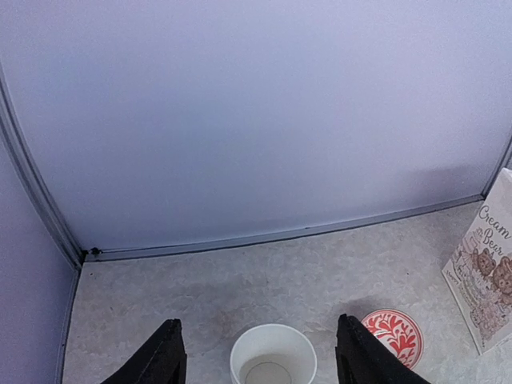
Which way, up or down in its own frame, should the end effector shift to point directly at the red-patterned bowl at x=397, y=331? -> down
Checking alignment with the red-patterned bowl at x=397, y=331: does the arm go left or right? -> right
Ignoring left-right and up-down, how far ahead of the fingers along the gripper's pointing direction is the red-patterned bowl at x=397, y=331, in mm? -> ~184 millimetres
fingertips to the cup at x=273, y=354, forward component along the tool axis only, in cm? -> ~13.3 centimetres
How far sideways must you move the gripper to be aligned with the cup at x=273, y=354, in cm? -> right: 2.0 centimetres
